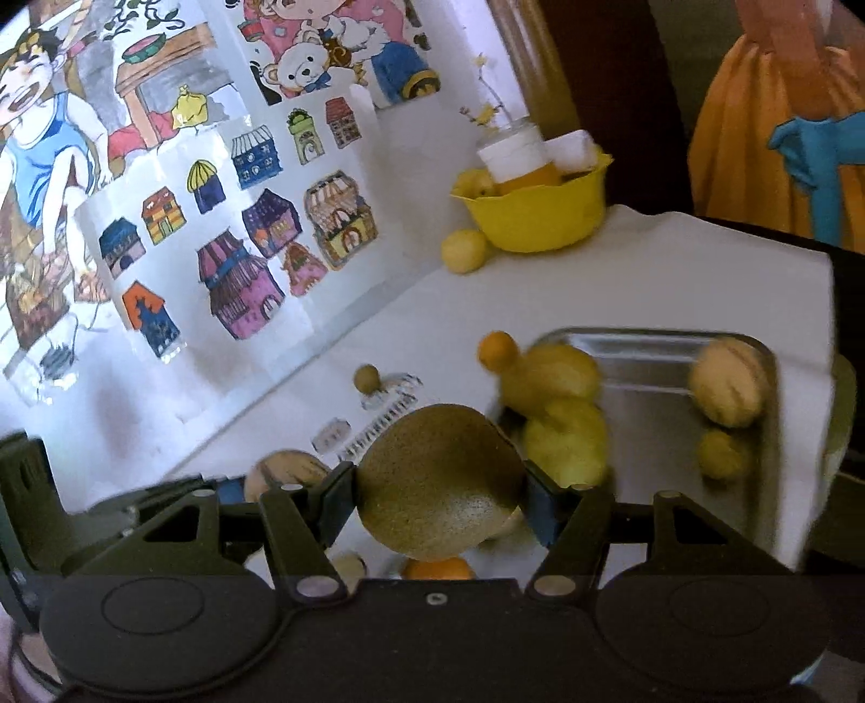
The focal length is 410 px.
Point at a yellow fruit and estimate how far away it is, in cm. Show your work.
Position in the image: (464, 249)
Opposite edges: (444, 263), (486, 238)
Size in the image = √((486 − 444)² + (263 − 238)²) = 49 px
True size ≈ 6.3 cm
Depth = focal length × true size / size in the image = 410 × 6.3 / 49 = 52.7 cm
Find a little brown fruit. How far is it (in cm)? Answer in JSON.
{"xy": [366, 378], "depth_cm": 37.9}
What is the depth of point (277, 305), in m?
0.421
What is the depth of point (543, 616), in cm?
5.0
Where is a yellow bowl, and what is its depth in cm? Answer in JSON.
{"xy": [536, 219], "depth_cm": 43.1}
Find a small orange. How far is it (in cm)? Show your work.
Position in the image: (498, 351)
Opposite edges: (480, 364), (513, 339)
Size in the image = √((513 − 480)² + (364 − 339)²) = 41 px
True size ≈ 3.5 cm
Depth = focal length × true size / size in the image = 410 × 3.5 / 41 = 35.0 cm
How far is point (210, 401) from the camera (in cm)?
39.5
